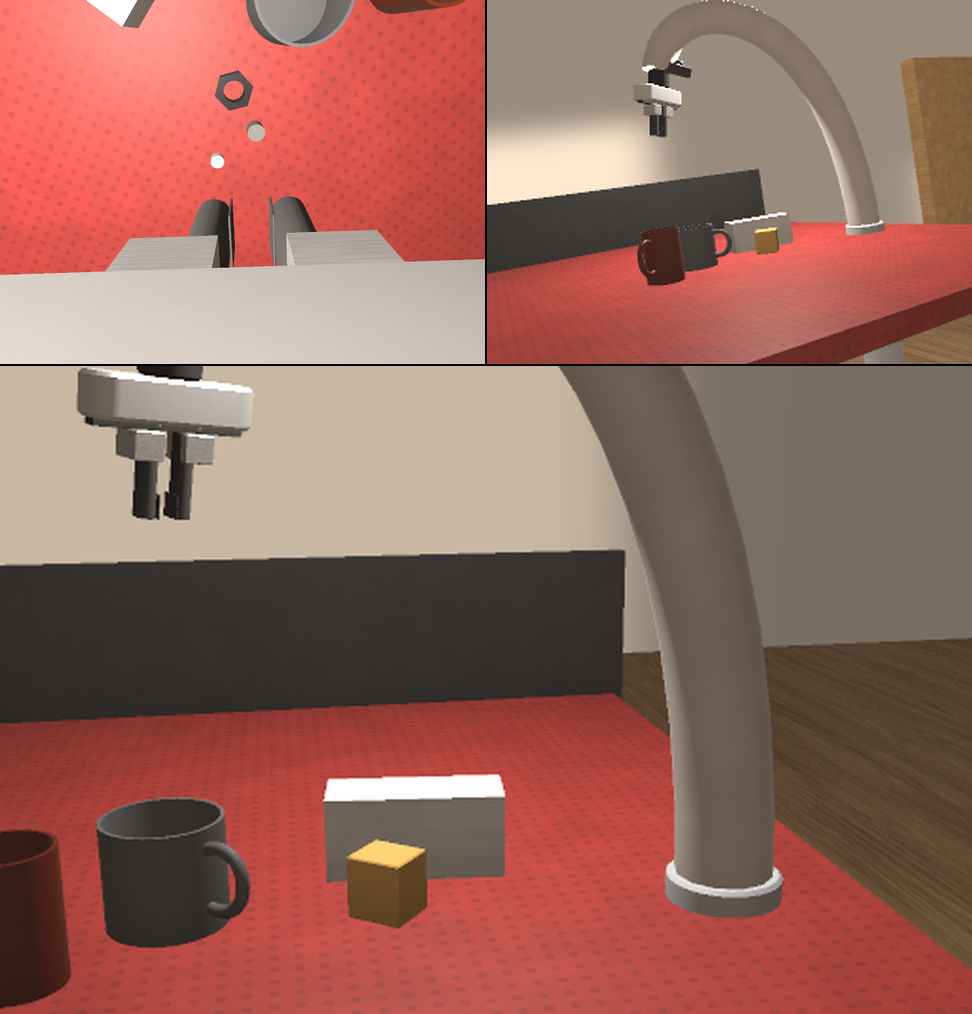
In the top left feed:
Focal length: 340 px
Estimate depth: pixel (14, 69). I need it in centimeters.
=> 37.5 centimeters from the camera.
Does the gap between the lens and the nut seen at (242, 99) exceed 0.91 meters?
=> No
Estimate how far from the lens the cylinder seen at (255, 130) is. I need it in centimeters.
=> Its depth is about 40.1 centimeters.
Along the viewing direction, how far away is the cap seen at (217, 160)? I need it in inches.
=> Maybe 16.6 inches.
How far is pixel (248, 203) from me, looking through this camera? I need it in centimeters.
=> 46.2 centimeters, roughly.
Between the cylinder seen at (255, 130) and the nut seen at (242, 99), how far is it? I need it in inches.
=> Roughly 1.6 inches in a straight line.
